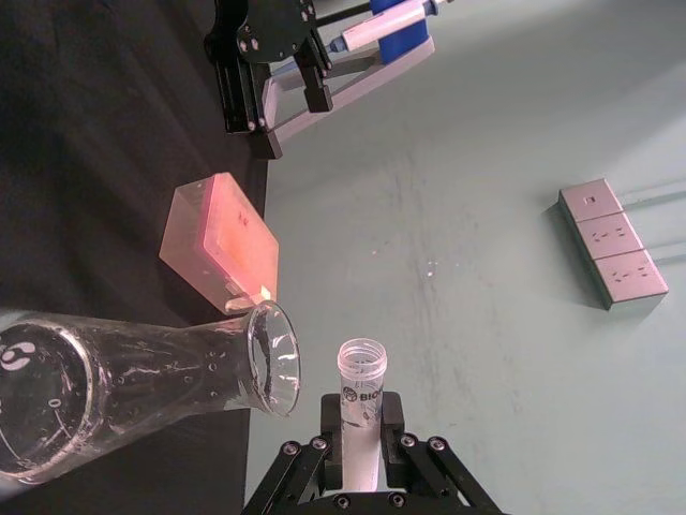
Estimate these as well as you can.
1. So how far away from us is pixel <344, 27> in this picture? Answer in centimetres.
137.7 cm
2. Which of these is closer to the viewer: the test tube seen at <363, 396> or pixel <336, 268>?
the test tube seen at <363, 396>
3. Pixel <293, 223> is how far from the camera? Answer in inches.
39.9 in
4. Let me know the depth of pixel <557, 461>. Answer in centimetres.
62.5 cm
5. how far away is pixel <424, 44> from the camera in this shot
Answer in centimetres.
55.7 cm
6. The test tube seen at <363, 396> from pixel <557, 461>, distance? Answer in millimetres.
629 mm
